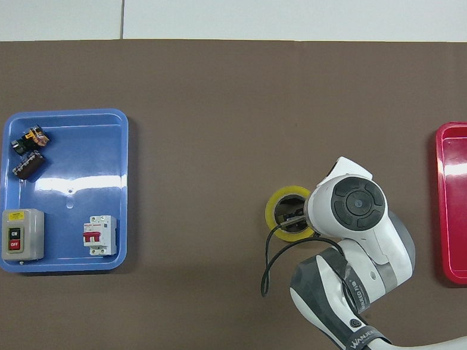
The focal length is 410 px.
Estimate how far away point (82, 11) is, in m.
0.915
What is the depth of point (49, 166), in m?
0.865
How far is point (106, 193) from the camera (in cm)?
85.2
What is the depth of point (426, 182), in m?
0.862
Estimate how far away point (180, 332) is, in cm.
83.7
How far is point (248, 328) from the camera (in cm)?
83.6
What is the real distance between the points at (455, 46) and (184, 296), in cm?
79.4
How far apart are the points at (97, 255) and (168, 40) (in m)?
0.486
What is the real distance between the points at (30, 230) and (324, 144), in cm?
62.0
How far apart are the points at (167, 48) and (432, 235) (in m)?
0.699
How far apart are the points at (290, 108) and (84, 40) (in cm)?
48.3
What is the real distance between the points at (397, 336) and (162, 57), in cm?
77.5
